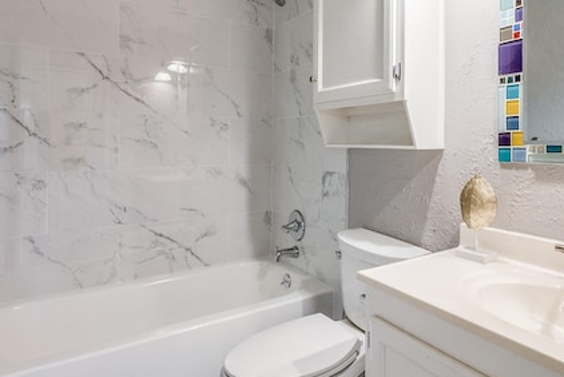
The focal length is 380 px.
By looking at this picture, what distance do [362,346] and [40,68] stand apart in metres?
1.98

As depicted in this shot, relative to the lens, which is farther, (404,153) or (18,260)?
(18,260)

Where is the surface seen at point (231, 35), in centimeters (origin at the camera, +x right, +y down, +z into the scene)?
(-30, -97, 241)

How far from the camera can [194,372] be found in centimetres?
173

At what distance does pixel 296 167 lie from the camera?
7.72ft

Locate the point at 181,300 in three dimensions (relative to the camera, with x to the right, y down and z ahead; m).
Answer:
(-0.55, 0.62, 2.36)

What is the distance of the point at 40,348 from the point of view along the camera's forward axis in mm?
2077

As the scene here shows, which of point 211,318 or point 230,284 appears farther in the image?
point 230,284

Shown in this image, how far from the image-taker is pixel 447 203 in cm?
135

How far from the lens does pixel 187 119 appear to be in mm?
2355

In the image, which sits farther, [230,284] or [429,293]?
[230,284]

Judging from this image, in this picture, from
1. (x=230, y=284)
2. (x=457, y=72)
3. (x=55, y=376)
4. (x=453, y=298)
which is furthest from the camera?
(x=230, y=284)

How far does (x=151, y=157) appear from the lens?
2.30 metres

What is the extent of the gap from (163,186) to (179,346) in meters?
0.95

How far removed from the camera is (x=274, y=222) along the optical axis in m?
2.64

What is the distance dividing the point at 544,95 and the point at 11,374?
1929mm

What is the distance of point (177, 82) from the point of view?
2310 millimetres

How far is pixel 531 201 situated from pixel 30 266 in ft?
7.34

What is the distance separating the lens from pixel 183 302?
2369mm

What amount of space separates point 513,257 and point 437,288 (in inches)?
14.5

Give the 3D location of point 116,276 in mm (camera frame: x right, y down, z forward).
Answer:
(-868, 460, 2284)

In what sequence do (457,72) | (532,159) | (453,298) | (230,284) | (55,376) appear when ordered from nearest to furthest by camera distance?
(453,298), (532,159), (457,72), (55,376), (230,284)

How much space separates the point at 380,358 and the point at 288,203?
4.97 ft
